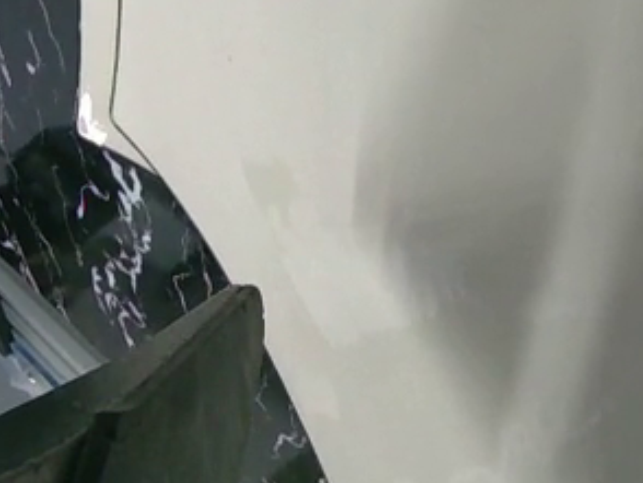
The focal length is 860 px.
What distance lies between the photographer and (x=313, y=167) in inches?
8.79

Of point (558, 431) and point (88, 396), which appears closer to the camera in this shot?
point (88, 396)

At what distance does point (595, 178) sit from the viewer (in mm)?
160

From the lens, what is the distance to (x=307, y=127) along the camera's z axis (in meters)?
0.214

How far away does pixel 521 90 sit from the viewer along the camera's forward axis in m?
0.165

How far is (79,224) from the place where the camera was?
1.445ft

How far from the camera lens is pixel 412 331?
0.740 ft

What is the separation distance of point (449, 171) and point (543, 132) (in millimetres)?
29

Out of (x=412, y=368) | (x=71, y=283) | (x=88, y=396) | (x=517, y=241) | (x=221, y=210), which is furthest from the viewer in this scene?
(x=71, y=283)

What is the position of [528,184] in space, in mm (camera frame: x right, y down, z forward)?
(43, -12, 174)

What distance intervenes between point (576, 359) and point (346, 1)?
92 millimetres

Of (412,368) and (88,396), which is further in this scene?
(412,368)

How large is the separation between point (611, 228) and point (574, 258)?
0.013 meters

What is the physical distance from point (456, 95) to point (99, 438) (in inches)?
4.46

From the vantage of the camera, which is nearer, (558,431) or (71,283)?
(558,431)

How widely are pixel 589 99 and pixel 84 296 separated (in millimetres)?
387

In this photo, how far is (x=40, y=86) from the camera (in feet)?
1.275

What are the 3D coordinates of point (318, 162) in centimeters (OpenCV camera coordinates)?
(0.0, -2.0, 22.2)

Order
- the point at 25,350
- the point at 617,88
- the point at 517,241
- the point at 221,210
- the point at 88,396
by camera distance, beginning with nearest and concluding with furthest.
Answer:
1. the point at 88,396
2. the point at 617,88
3. the point at 517,241
4. the point at 221,210
5. the point at 25,350

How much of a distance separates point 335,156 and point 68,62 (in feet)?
0.595

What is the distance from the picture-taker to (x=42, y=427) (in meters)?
0.092

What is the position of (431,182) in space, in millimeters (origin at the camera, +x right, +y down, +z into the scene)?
(25, -14, 195)

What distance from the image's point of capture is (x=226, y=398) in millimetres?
131
